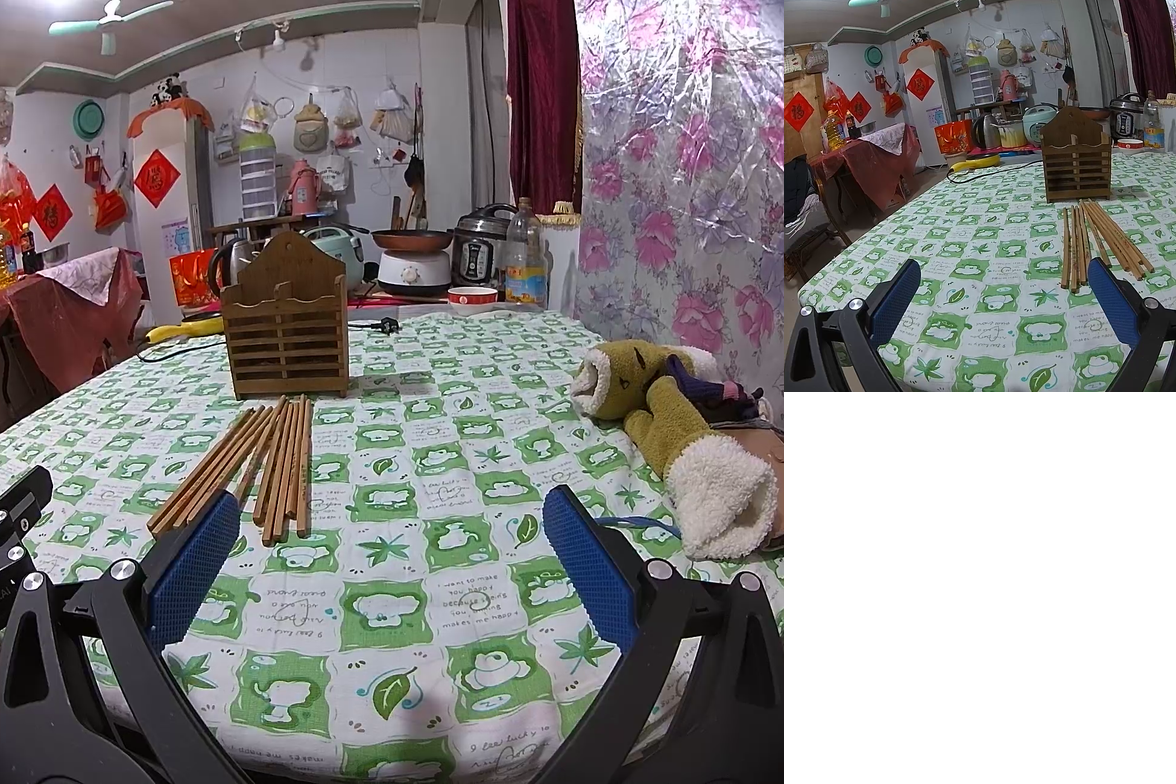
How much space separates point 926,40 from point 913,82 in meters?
0.628

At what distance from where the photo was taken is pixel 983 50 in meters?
2.218

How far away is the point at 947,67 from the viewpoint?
7.856 ft

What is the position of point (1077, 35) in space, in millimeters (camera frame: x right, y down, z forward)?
(1039, -1883, 1643)

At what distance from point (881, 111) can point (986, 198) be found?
9.528 ft

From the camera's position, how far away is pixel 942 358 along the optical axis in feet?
0.455

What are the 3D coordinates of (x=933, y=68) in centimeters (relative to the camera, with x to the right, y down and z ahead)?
(-63.4, -160.7, 219.8)

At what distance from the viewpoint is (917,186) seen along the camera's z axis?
2373 mm

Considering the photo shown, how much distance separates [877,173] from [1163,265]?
1.811 m

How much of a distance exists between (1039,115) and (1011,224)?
2.722 feet

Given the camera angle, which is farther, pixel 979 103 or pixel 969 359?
pixel 979 103

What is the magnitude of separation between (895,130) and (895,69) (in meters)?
1.674

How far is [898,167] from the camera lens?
6.054 ft

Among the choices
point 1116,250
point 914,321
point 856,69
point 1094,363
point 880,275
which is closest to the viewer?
point 1094,363

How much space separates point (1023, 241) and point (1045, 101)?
251.2 centimetres

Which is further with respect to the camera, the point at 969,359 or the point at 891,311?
the point at 969,359

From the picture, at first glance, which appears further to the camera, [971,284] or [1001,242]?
[1001,242]

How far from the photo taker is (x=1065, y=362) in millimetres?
113

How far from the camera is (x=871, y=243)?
36.9 cm

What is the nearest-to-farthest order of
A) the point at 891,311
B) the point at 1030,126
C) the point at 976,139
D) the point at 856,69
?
the point at 891,311, the point at 1030,126, the point at 976,139, the point at 856,69

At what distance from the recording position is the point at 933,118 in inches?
99.90

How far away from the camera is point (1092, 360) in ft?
0.344

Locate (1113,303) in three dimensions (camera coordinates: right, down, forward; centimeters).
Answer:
(5.8, 4.8, 6.8)
